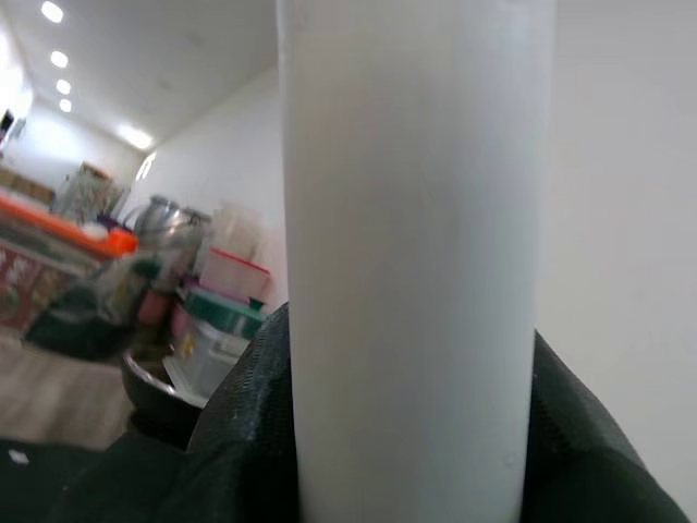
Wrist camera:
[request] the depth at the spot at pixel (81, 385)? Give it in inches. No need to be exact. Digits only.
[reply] 43
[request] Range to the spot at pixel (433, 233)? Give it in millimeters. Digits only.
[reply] 59
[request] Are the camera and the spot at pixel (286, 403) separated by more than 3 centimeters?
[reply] yes
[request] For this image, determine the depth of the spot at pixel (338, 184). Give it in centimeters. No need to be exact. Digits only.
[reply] 6
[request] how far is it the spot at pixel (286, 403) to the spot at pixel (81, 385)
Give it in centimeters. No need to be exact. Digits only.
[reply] 124
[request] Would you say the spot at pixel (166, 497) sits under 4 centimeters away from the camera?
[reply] no
